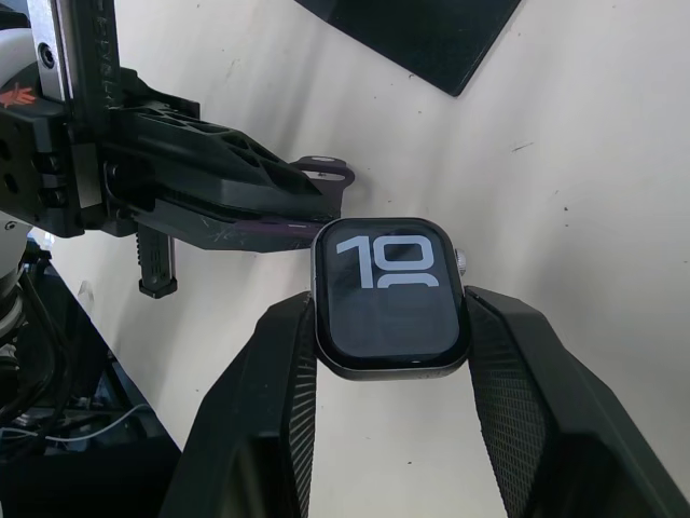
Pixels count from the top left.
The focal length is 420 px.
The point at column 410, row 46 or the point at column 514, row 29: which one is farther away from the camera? point at column 410, row 46
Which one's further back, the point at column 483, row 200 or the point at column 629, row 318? point at column 483, row 200
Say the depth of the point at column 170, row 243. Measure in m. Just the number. 0.156
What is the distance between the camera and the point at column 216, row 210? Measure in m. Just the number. 0.103
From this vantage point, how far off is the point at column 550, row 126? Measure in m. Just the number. 0.130
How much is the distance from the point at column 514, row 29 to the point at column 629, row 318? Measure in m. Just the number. 0.101
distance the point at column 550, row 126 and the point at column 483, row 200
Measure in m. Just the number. 0.030
